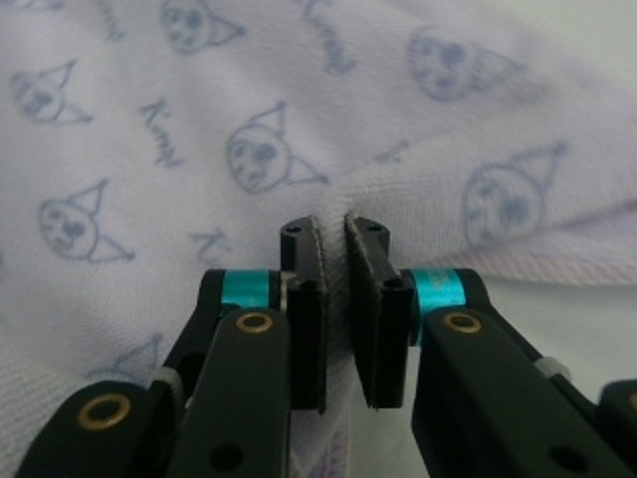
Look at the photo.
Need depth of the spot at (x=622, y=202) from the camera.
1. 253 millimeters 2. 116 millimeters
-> 2. 116 millimeters
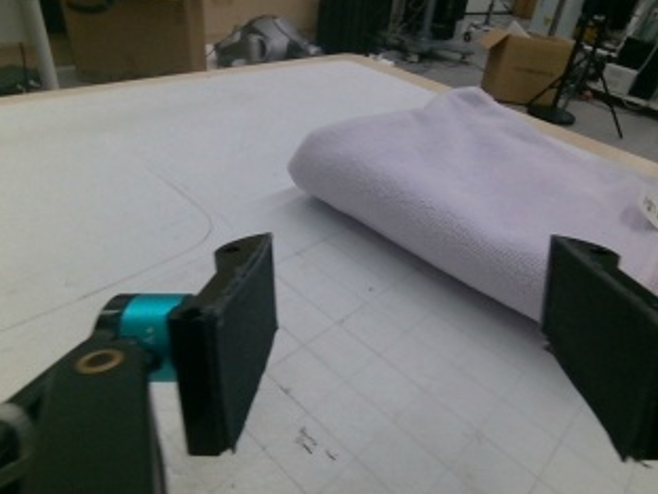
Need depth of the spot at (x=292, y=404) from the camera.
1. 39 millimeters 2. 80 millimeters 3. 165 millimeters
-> 3. 165 millimeters
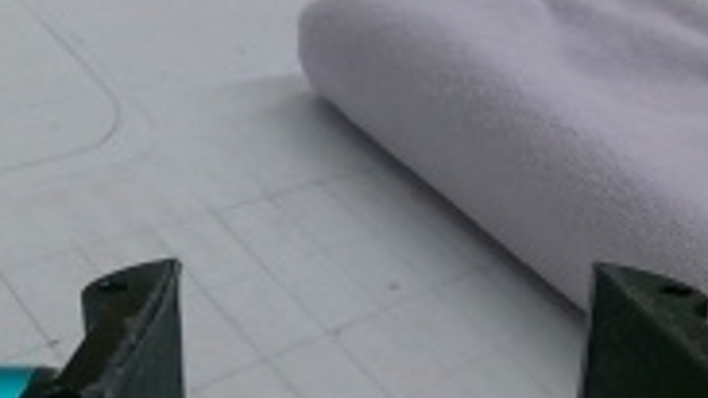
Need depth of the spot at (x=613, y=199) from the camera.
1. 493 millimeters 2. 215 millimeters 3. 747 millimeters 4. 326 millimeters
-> 2. 215 millimeters
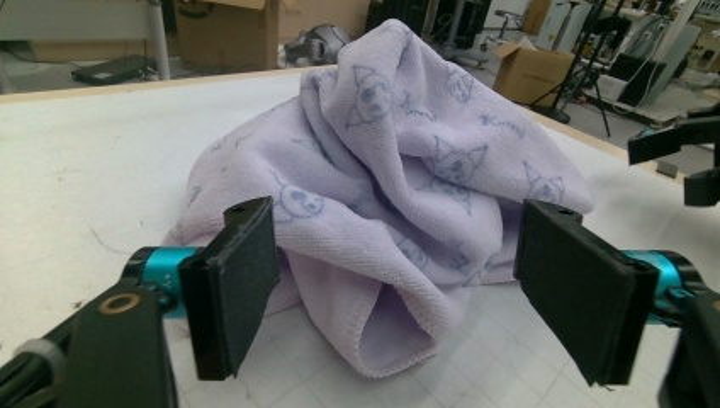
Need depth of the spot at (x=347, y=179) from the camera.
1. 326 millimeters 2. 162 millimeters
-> 2. 162 millimeters
